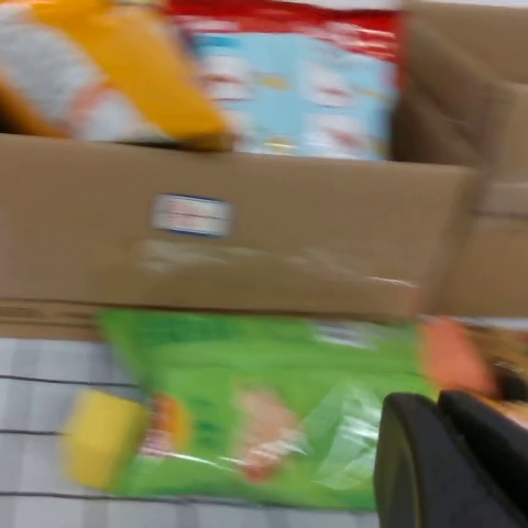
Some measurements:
Operator: check: width of the yellow block at pixel (103, 431) < 1.9 in?
Robot: Yes
Operator: From where this photo was taken, how far away is the yellow block at pixel (103, 431)?
Robot: 13.6 in
